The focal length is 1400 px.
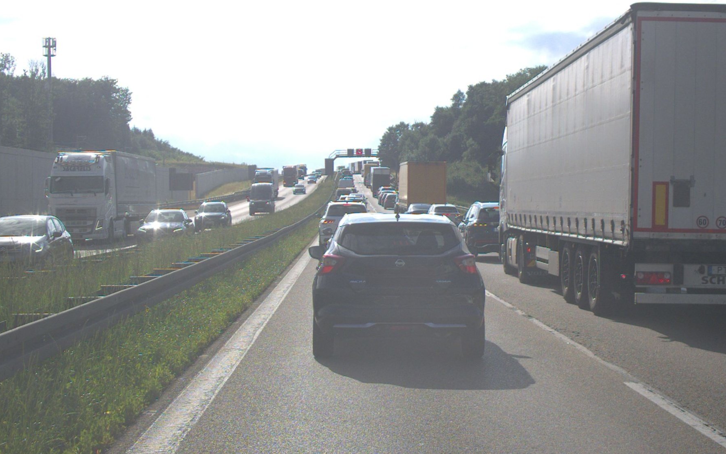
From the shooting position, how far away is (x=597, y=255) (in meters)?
21.1

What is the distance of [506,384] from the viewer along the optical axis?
12.2 meters

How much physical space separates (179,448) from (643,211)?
916 centimetres

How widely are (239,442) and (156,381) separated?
8.60ft

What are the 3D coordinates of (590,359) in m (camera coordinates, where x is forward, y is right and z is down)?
(14.25, 2.31, 1.34)

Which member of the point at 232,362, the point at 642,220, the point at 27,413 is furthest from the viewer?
the point at 642,220

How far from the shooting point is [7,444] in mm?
7209

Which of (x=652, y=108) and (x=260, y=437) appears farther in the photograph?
(x=652, y=108)

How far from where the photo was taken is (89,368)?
9645 millimetres

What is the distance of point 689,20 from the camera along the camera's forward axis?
17.0 meters

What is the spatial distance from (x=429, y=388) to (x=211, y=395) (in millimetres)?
1901

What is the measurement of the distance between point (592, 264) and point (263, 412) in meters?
11.8

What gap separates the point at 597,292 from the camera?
20835mm

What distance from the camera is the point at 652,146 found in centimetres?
1684

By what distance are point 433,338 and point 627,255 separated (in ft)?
18.6

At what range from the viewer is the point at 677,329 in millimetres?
17792

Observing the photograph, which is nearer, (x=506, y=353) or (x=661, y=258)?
(x=506, y=353)

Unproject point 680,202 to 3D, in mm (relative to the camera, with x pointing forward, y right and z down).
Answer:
(16965, 3848, -292)

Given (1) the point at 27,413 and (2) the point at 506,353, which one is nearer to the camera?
(1) the point at 27,413

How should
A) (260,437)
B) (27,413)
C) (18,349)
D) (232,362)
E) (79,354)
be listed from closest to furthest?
(27,413), (18,349), (260,437), (79,354), (232,362)

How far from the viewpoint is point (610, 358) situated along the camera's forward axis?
14398 millimetres

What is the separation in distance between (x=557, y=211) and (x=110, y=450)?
16.5m

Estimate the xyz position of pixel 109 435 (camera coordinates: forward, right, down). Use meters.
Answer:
(8.88, -1.61, 1.31)
